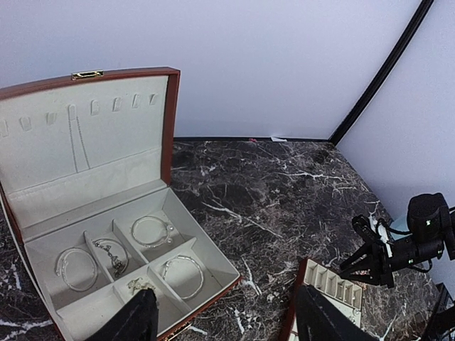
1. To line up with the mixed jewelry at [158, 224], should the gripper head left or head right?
left
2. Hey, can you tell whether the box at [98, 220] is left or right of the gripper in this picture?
left
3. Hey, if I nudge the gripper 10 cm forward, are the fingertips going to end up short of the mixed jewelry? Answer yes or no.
Yes.
